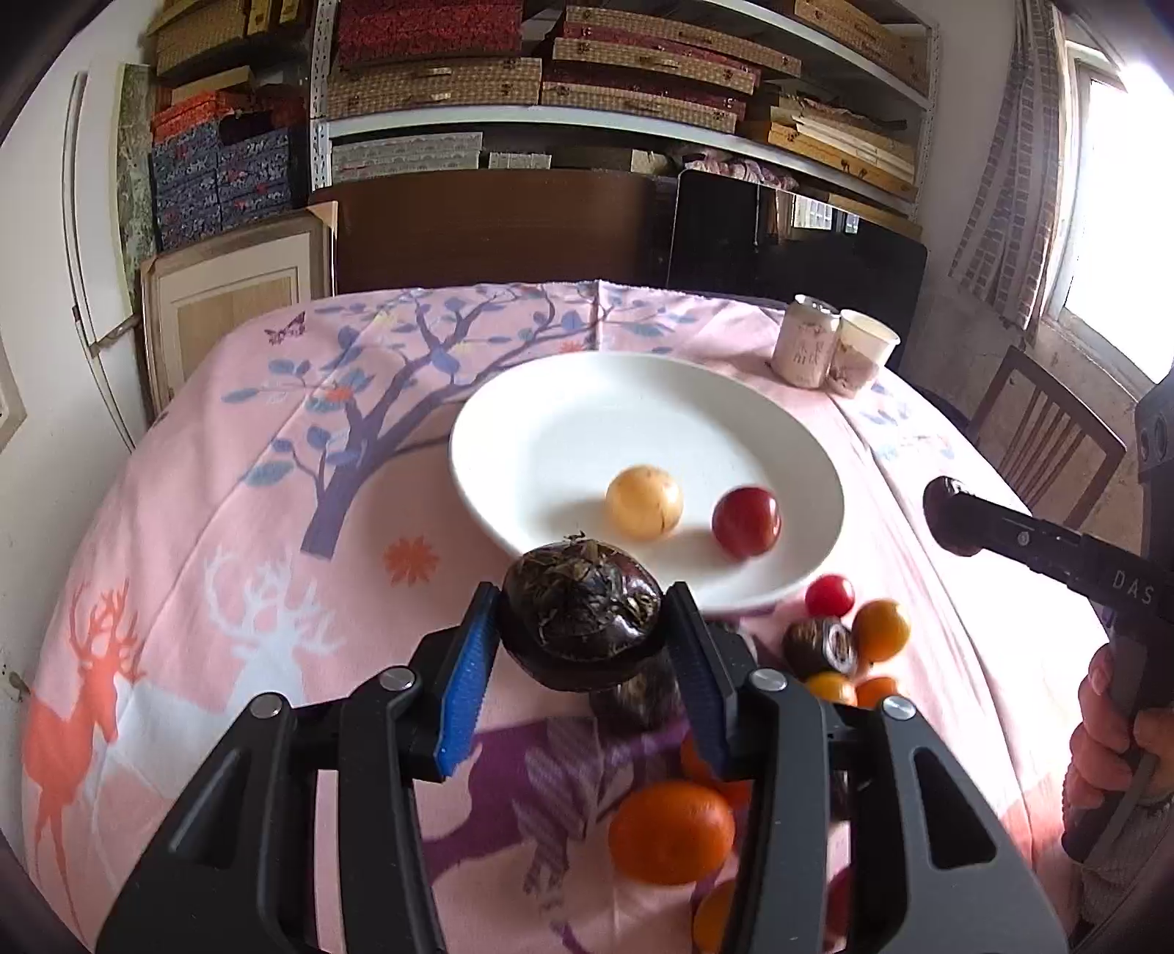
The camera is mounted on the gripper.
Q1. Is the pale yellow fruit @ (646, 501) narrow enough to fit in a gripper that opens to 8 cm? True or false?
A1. true

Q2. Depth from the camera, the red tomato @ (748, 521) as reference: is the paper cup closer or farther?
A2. farther

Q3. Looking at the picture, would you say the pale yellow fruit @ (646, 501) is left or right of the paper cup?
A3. left

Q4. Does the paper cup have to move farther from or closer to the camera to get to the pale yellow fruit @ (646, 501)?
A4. closer

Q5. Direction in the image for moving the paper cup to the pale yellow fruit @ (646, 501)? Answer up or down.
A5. down

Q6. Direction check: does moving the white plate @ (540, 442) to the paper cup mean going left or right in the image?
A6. right

